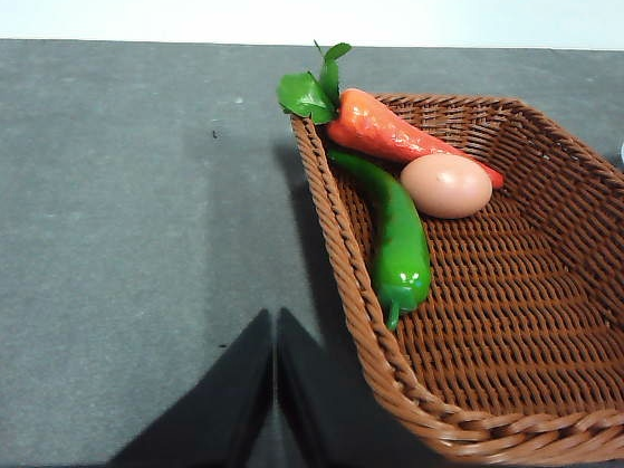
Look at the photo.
Query: Would nudging the camera leftward bring the pinkish-brown egg near (447,187) closer to the middle of the view?
(A) no
(B) yes
Result: A
Query: If each object's y is its pixel distance from the top edge of the image, which is farther from zero, the green pepper near (396,234) or the red-orange carrot?
(A) the red-orange carrot
(B) the green pepper
Result: B
